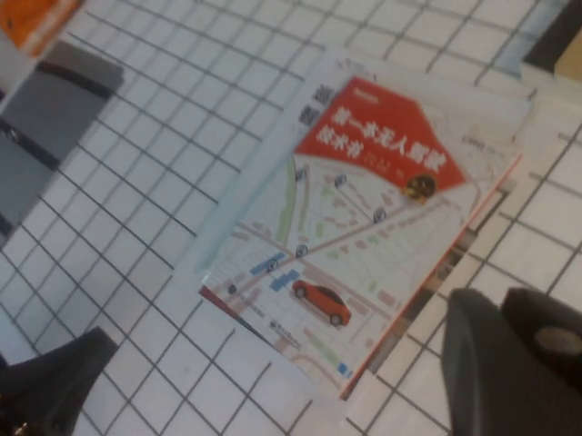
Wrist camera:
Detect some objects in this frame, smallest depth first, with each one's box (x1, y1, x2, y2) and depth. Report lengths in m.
orange object: [292, 280, 351, 326], 0.442 m
red and white book: [201, 58, 519, 397], 0.454 m
gray notebook: [0, 42, 123, 246], 0.736 m

